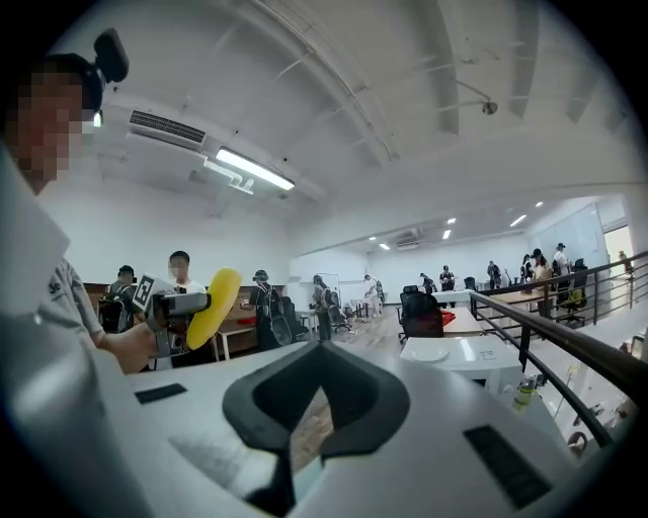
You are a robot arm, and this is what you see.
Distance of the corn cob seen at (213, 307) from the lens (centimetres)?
21.6

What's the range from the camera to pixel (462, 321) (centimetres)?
130.8

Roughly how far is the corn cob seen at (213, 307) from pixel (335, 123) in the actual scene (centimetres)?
245.3

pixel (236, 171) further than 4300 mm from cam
No.

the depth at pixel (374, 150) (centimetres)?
203.4

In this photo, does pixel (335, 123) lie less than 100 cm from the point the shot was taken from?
No.

